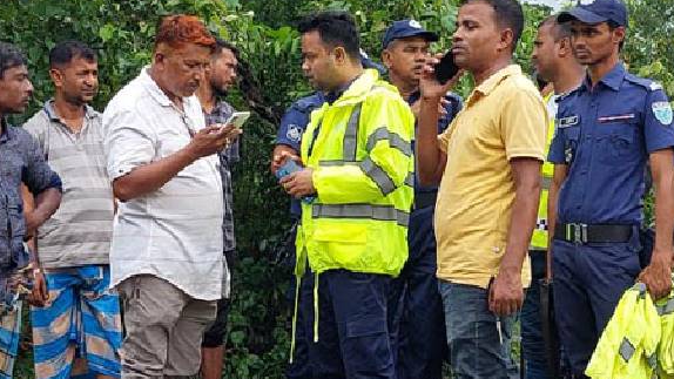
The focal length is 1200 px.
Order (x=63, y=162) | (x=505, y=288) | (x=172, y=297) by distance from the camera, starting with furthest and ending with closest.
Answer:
(x=63, y=162)
(x=172, y=297)
(x=505, y=288)

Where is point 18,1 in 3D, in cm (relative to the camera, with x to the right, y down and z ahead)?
(-196, -116, 765)

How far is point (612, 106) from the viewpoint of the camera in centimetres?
521

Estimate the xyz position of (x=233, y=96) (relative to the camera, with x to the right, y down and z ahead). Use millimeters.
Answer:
(-713, -640, 8417)

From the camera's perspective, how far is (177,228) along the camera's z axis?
18.2 feet

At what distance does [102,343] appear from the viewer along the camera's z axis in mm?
6439

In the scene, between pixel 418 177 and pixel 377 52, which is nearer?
pixel 418 177

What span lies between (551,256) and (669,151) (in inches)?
28.0

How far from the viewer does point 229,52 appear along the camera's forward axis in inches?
292

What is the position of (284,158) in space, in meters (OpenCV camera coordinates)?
(-0.25, -0.15, 5.93)

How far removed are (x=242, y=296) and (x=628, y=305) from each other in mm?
4010

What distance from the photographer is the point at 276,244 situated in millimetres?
8391

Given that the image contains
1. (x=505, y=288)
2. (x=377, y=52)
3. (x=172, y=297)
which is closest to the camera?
(x=505, y=288)

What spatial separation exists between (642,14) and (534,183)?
92.2ft

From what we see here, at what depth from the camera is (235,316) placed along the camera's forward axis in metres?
8.34

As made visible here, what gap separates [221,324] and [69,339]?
1124 mm

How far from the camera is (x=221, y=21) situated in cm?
813

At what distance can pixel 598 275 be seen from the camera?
16.6 ft

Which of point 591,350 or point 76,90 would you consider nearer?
point 591,350

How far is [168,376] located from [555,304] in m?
1.93

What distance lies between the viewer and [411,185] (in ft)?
19.3

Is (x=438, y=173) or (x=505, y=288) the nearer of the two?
(x=505, y=288)

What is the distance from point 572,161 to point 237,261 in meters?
3.60
